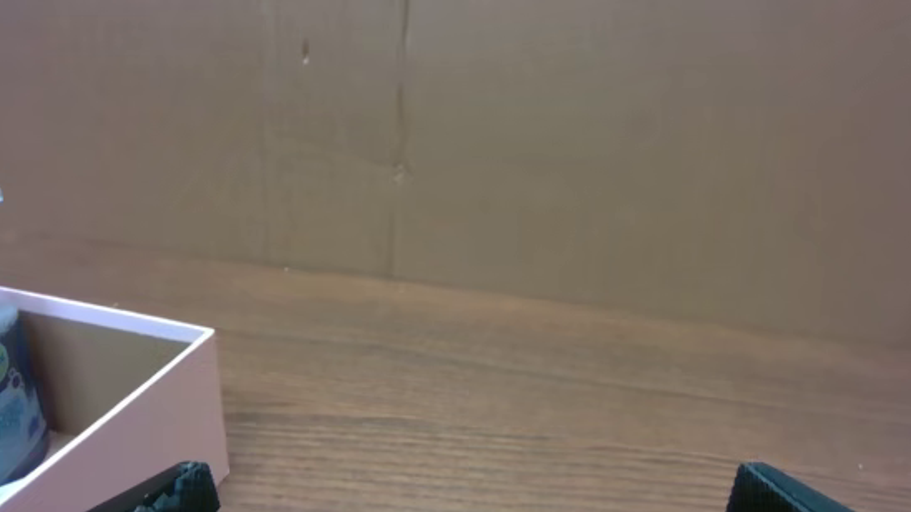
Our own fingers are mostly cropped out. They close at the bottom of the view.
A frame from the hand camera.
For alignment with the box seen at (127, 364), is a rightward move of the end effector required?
no
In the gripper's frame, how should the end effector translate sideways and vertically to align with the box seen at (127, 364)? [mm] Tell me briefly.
It's 201 millimetres left and 97 millimetres down.
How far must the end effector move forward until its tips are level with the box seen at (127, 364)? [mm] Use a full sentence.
The forward distance from the fingertips along the approach axis to the box seen at (127, 364) is 199 millimetres.
